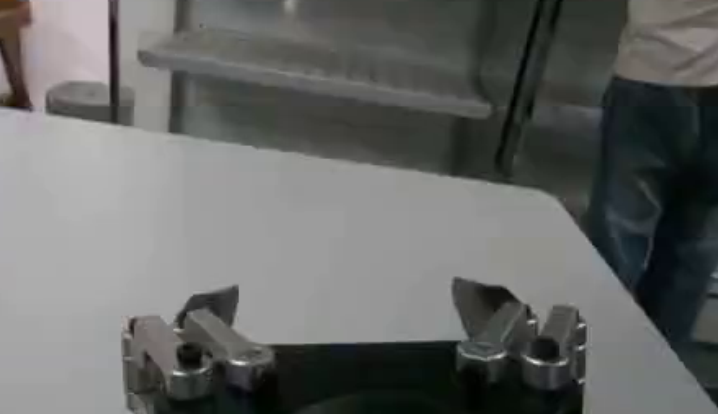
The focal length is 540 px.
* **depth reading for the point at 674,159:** 1111 mm.
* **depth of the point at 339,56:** 1568 mm.
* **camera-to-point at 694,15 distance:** 983 mm.
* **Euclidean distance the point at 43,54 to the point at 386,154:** 1330 mm.
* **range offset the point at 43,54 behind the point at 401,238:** 1390 mm.
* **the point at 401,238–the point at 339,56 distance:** 1140 mm.
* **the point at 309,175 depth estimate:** 636 mm.
